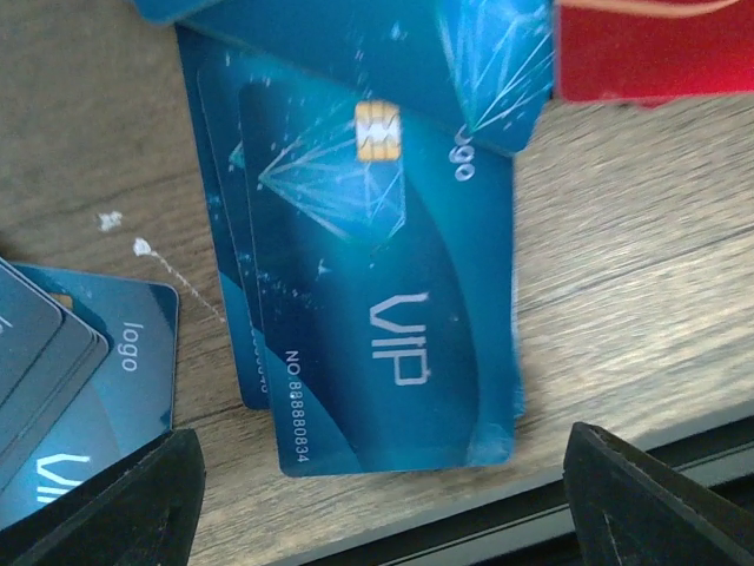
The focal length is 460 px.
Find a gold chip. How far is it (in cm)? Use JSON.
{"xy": [378, 118], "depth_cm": 9.0}
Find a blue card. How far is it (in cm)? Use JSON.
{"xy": [121, 409], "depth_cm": 10.5}
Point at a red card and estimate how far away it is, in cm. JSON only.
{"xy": [624, 50], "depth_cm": 8.7}
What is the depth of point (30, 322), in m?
0.10
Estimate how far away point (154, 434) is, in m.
0.11
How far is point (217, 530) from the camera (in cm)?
11.3
